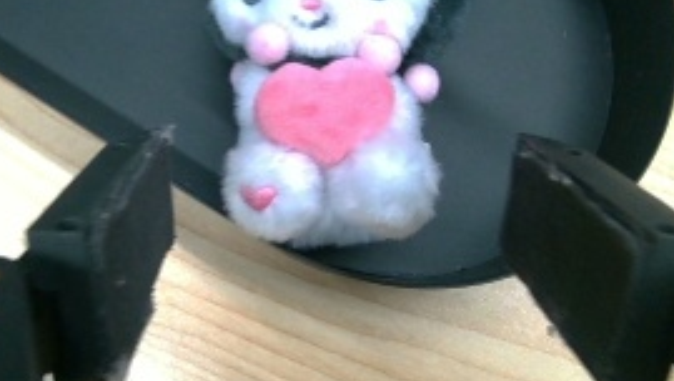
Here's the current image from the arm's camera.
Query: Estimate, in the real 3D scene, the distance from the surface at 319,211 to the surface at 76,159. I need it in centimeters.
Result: 8.4 centimeters
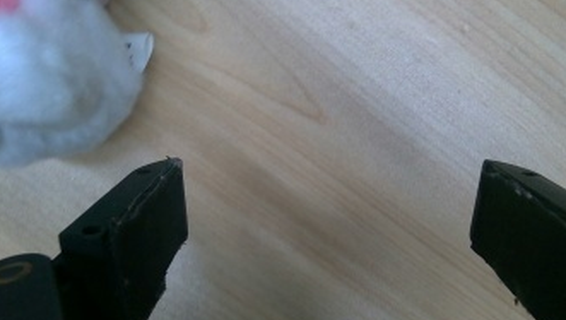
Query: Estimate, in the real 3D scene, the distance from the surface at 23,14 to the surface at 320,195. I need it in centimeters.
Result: 9.3 centimeters
